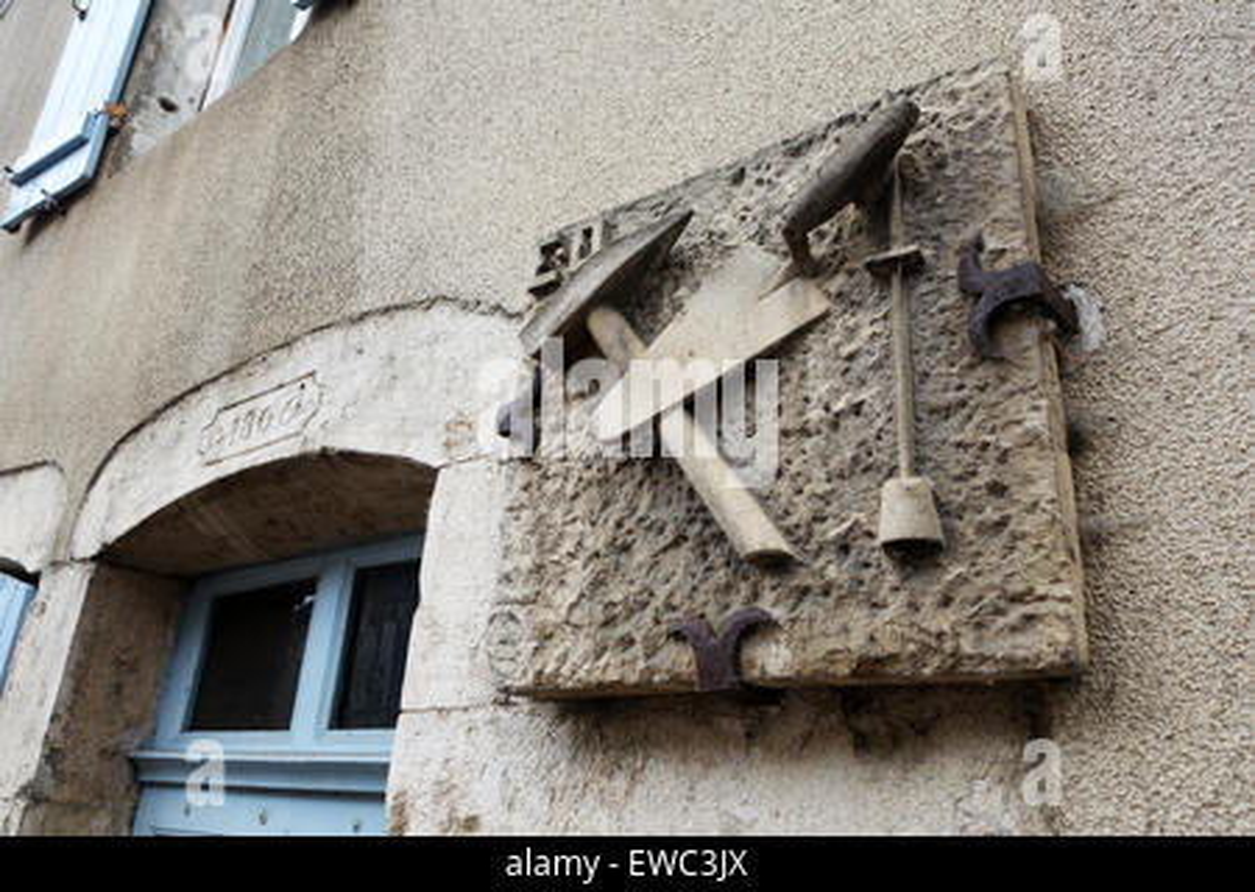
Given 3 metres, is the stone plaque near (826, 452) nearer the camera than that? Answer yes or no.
Yes.
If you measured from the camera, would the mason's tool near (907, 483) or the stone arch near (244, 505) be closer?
mason's tool
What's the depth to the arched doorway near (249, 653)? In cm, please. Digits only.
243.4
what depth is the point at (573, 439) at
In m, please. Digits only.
1.621
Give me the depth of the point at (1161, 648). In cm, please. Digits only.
122.8
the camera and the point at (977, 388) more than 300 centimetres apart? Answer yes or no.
No.
